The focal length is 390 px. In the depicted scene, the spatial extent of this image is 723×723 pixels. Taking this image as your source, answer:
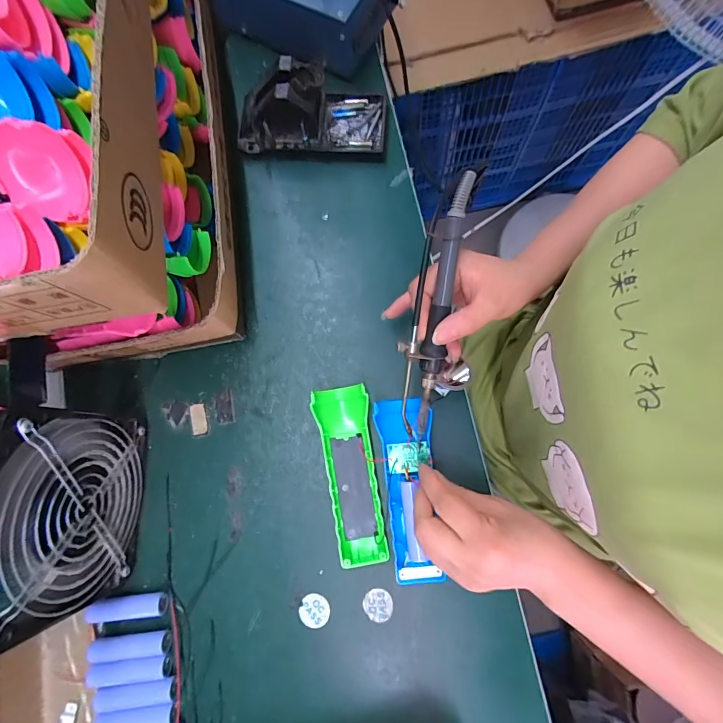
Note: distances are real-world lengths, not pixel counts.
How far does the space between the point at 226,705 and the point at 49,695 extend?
15.1 centimetres

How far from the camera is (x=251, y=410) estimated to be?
381 mm

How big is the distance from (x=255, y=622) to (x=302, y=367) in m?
0.234

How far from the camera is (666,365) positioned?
0.624 feet

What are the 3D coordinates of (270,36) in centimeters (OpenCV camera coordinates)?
(-10.2, -36.6, 43.5)

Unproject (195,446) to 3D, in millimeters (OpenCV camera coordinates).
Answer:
(-162, 82, 377)

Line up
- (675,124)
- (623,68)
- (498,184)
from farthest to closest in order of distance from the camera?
(498,184)
(623,68)
(675,124)

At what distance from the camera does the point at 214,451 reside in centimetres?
37.4

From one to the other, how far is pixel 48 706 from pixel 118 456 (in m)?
0.220

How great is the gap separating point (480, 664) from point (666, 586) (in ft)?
0.679

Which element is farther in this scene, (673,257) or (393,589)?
(393,589)

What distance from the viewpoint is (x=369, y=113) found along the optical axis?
0.425 metres

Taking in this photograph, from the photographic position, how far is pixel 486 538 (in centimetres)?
25.2

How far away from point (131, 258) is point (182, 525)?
0.261 metres

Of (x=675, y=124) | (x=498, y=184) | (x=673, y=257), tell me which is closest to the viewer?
(x=673, y=257)

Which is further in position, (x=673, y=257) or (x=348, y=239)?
(x=348, y=239)

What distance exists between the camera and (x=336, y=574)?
350 mm

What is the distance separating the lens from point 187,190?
374 mm

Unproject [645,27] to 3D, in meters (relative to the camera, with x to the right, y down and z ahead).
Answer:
(0.446, -0.525, 0.607)

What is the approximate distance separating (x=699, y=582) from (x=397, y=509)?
0.686 ft

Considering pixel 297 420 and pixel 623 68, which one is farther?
pixel 623 68

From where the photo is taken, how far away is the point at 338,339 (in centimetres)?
39.1

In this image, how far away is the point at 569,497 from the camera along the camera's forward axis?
24.6cm
